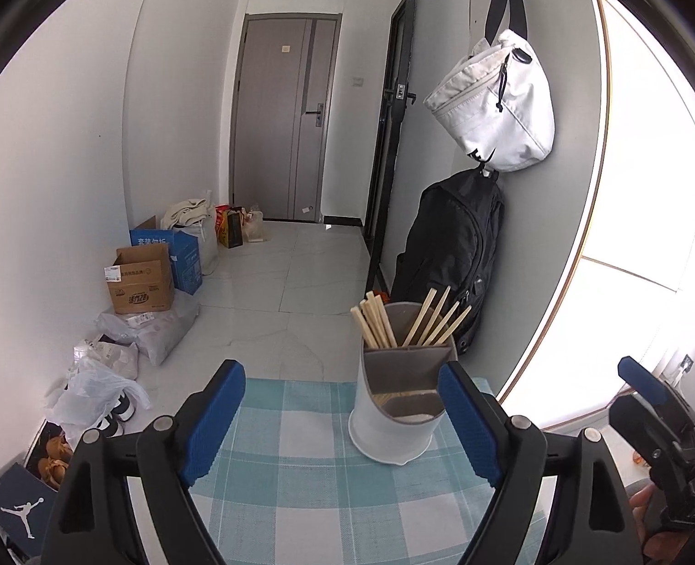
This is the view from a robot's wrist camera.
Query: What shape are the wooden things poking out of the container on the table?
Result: They are long, thin and straight, like sticks.
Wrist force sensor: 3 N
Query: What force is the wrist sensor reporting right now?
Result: 3 N
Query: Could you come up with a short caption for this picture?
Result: A gripper reaches over a checked tablecloth in a home entryway.
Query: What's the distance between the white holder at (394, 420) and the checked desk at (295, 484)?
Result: ~5.7 in.
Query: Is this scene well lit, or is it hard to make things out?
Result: It is well lit, and most things are easy to make out.
